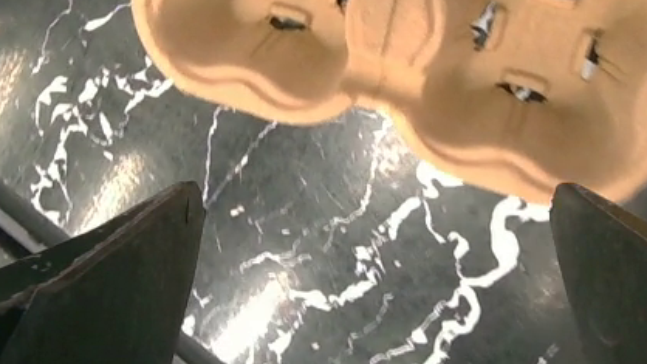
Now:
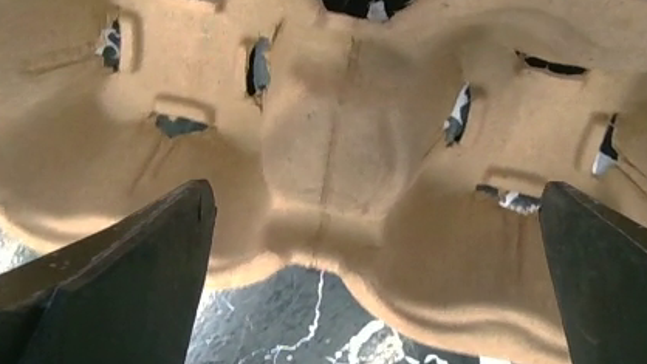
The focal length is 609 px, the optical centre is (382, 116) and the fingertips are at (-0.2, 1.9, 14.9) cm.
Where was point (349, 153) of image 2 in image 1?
[404, 18]
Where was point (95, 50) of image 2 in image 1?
out of view
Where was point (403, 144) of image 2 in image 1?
[441, 14]
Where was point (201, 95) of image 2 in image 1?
[304, 3]
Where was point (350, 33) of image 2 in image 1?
out of view
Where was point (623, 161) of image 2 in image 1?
[602, 61]
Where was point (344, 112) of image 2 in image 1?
out of view
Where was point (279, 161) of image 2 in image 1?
[356, 23]
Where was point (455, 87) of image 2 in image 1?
[483, 2]
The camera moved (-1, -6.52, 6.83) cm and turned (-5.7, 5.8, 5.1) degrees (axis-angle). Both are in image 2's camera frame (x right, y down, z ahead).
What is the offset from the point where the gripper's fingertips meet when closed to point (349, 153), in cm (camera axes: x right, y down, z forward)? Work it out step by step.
In image 1: (404, 18)
Lens distortion: small
With the camera's turn undone = (404, 18) rotated by (5.7, -5.8, -5.1) degrees = (330, -44)
Shift in y = -44 − 153 = -197 px
Pixels from centre = -44 − 116 = -160 px
Depth = (focal length × move down − pixels from centre × move ahead) / shift = (609 × (-6.52) − (-160) × 6.83) / (-197) = (-3970.68 − (-1092.8)) / (-197) = -2877.88 / (-197) = 14.6 cm
Right of the camera = (x − centre x) × depth / focal length = (349 − 382) × 14.6 / 609 = -0.8 cm
Down from the camera = (y − centre y) × depth / focal length = (153 − 116) × 14.6 / 609 = 0.9 cm
From the fingertips = (right, down, depth) − fingertips = (-0.8, 0.9, 14.6) − (-0.2, 1.9, 14.9) = (-0.6, -1.0, -0.3) cm
Is that point where the fingertips would close? maybe
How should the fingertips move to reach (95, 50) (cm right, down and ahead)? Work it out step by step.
In image 1: out of view, so can't triangulate
Estimated depth ≈ 18.0 cm
Right of the camera = (x − centre x) × depth / focal length = (95 − 382) × 18.0 / 609 = -8.5 cm
Down from the camera = (y − centre y) × depth / focal length = (50 − 116) × 18.0 / 609 = -2.0 cm
From the fingertips = (right, down, depth) − fingertips = (-8.5, -2.0, 18.0) − (-0.2, 1.9, 14.9) = (-8.3, -3.9, 3.1) cm
Is that point where the fingertips would close? no
